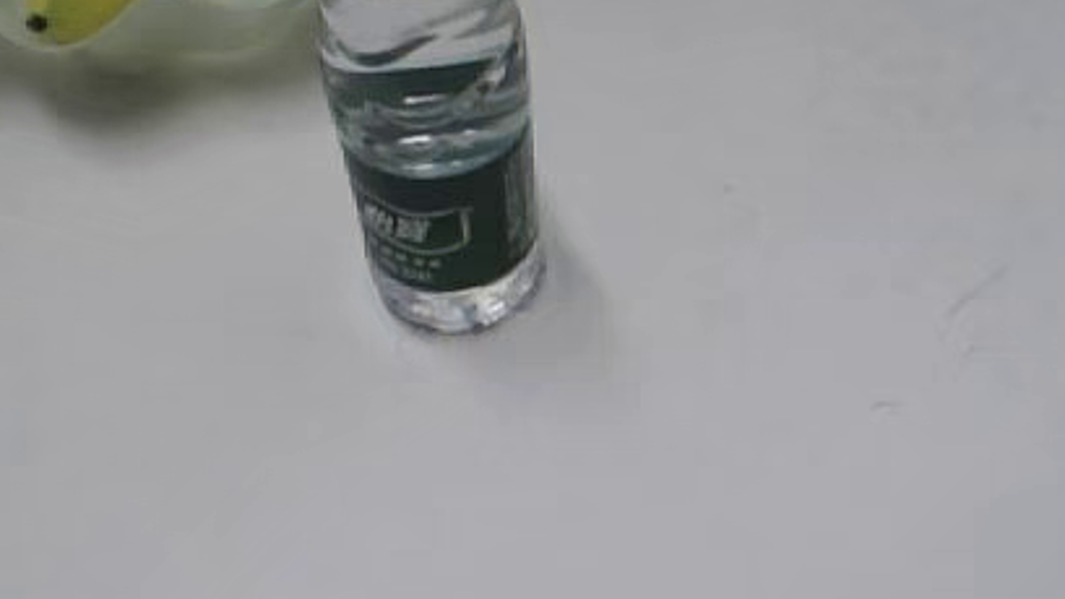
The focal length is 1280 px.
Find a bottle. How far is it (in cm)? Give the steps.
Location: (423, 35)
Edges: (324, 72), (524, 56)
Apparent size = √((524 − 324)² + (72 − 56)²) = 201 px
Actual size ≈ 5.5 cm
Distance from the camera = focal length × actual size / apparent size = 1280 × 5.5 / 201 = 35.0 cm
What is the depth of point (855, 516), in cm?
40.2
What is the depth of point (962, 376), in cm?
43.4
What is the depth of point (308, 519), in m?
0.40
